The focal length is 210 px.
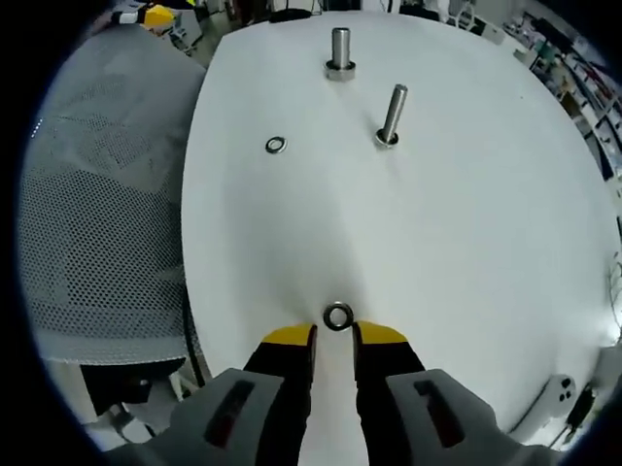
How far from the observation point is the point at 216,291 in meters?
0.132

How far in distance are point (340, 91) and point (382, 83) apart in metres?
0.055

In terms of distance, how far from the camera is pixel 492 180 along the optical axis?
15.0 centimetres

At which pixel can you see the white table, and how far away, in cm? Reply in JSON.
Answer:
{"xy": [466, 253], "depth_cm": 13.2}

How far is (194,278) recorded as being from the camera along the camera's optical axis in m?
0.135

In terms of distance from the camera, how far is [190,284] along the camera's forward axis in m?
0.133

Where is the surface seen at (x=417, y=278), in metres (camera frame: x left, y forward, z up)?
(-0.062, 0.130, -0.032)

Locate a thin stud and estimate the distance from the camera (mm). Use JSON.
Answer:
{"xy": [392, 113], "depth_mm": 126}

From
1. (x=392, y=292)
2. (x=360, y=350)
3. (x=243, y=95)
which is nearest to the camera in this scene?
(x=360, y=350)

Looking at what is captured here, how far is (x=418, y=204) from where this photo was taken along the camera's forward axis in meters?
0.145

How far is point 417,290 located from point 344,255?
0.185ft

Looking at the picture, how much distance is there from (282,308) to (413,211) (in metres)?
0.116

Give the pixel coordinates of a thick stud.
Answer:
(339, 52)

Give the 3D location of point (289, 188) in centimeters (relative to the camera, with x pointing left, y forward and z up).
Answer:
(2.8, 15.2, 3.3)

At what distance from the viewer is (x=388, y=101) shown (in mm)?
179

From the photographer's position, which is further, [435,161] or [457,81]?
[457,81]

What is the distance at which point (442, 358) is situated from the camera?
0.111m

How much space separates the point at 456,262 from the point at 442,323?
46 millimetres

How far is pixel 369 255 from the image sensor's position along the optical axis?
0.444 ft

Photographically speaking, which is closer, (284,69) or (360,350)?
(360,350)
